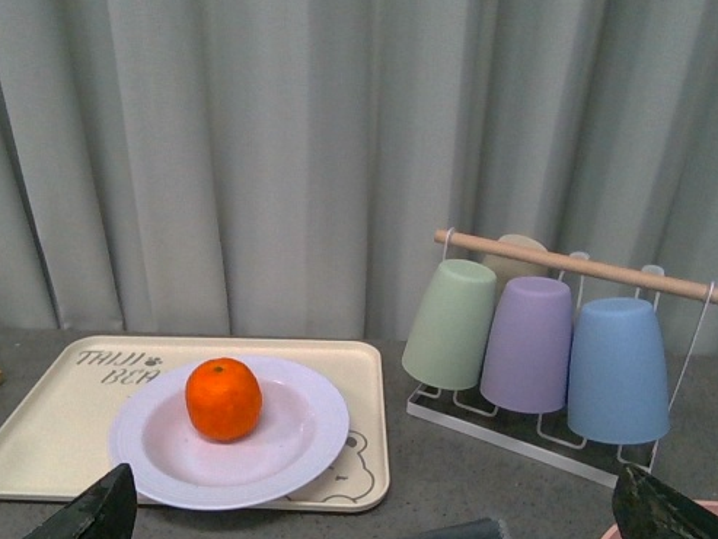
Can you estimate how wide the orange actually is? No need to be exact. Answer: Around 3 inches
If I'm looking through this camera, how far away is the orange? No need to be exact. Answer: Around 21 inches
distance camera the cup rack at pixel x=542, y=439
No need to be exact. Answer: Around 22 inches
